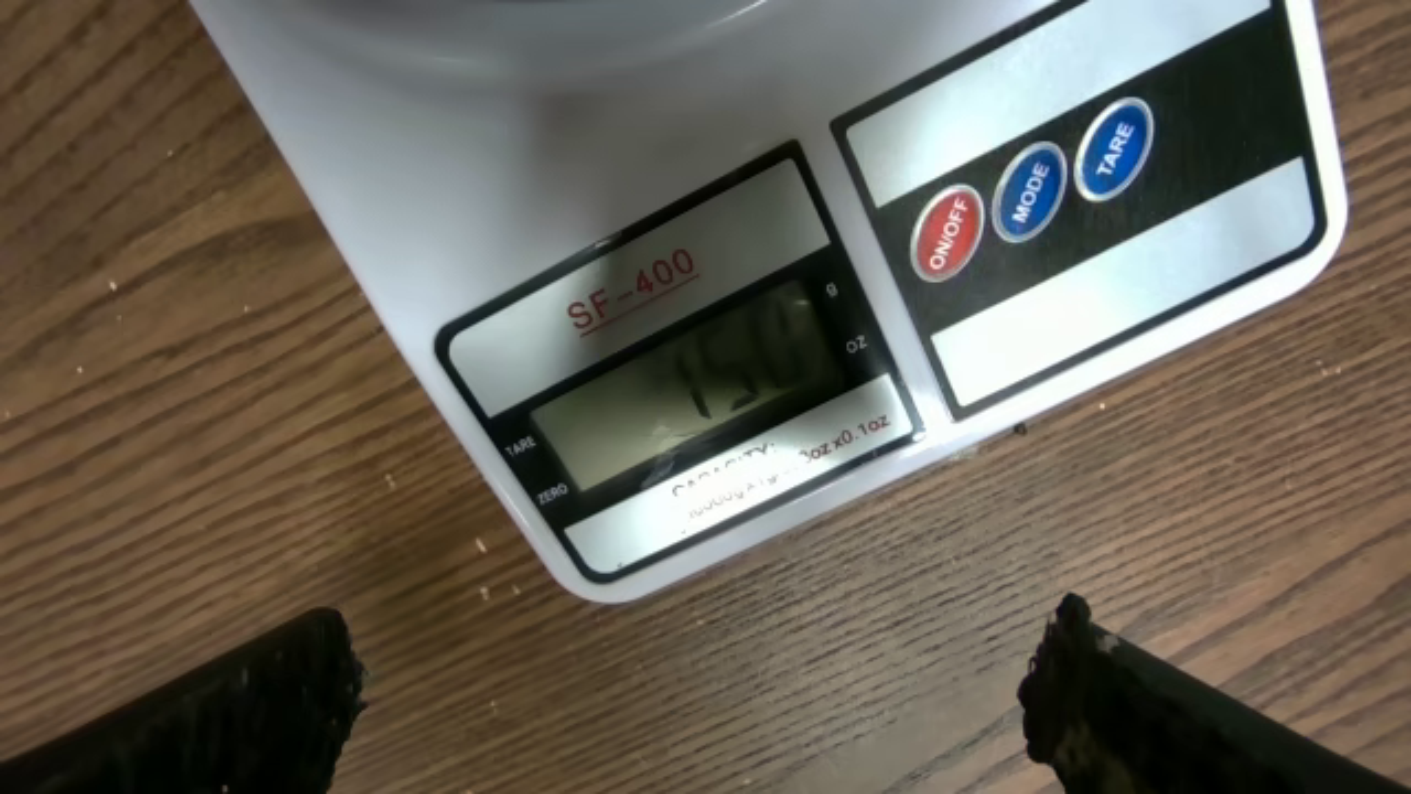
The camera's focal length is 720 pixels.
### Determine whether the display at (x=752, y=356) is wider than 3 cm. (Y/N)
N

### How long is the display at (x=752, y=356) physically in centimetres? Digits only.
5.1

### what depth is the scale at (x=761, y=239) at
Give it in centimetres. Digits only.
11.5

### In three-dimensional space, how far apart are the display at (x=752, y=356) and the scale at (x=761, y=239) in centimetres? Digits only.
2.0

